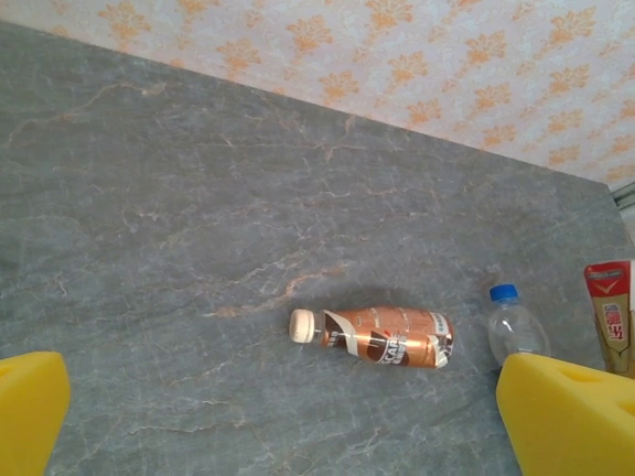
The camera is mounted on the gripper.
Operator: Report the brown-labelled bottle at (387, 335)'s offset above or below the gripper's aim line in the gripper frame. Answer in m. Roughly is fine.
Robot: Move the gripper 0.22 metres down.
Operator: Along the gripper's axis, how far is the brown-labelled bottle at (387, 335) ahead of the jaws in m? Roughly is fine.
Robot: The brown-labelled bottle at (387, 335) is 0.26 metres ahead.
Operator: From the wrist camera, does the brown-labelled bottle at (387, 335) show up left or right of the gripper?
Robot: I'd say right.
